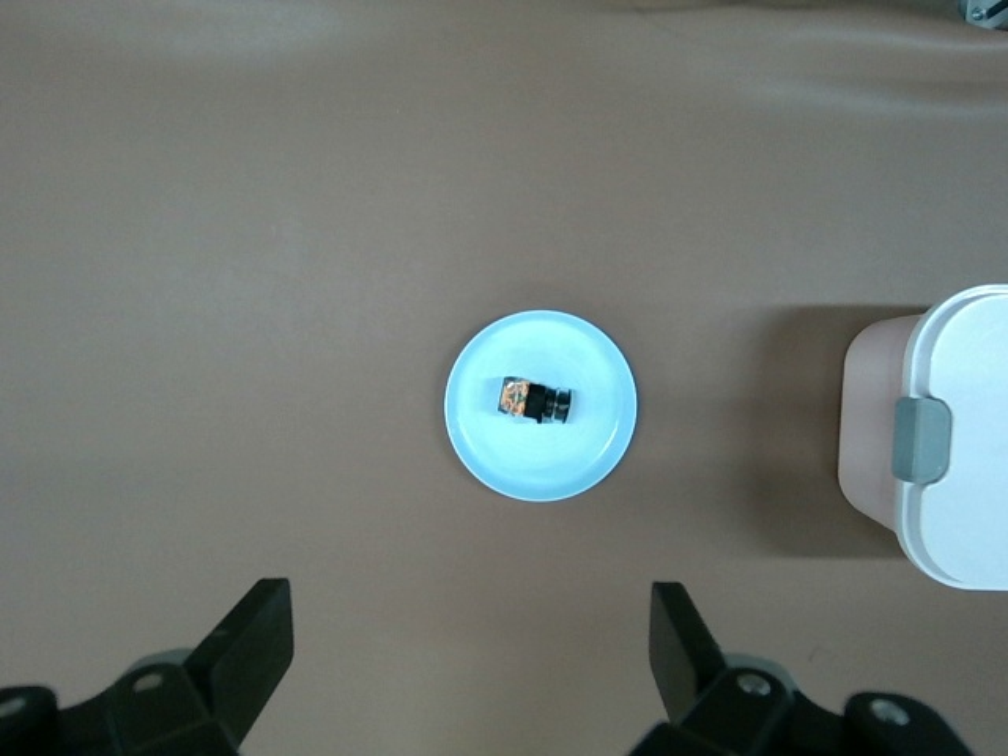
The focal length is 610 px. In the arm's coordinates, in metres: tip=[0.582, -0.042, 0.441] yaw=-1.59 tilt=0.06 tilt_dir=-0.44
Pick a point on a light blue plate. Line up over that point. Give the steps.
Light blue plate: at (490, 449)
Spot straight below the gripper: (489, 431)
Error right in the image ≈ 0.000 m
Error up in the image ≈ -0.019 m
Image right, in the arm's axes = (cos(yaw), sin(yaw)) = (cos(-1.59), sin(-1.59)) = (-0.019, -1.000)
Image up, in the arm's axes = (-sin(yaw), cos(yaw)) = (1.000, -0.019)
Move = error right × image right + error up × image up = 0.000 × (-0.019, -1.000) + (-0.019) × (1.000, -0.019) = (-0.019, 0.000) m
New position = tip + move = (0.582, -0.042) + (-0.019, 0.000) = (0.563, -0.042) m
Length of the move = √((-0.019)² + 0.000²) = 0.019 m
Already lined up (within 0.02 m)? 0.019 < 0.02, so yes
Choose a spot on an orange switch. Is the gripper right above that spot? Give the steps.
Orange switch: at (534, 402)
Spot straight below the gripper: (489, 431)
Error right in the image ≈ 0.043 m
Error up in the image ≈ 0.030 m
Image right, in the arm's axes = (cos(yaw), sin(yaw)) = (cos(-1.59), sin(-1.59)) = (-0.019, -1.000)
Image up, in the arm's axes = (-sin(yaw), cos(yaw)) = (1.000, -0.019)
Move = error right × image right + error up × image up = 0.043 × (-0.019, -1.000) + 0.030 × (1.000, -0.019) = (0.029, -0.044) m
New position = tip + move = (0.582, -0.042) + (0.029, -0.044) = (0.611, -0.086) m
Length of the move = √(0.029² + (-0.044)²) = 0.053 m
Lined up (within 0.02 m)? 0.053 ≥ 0.02, so no
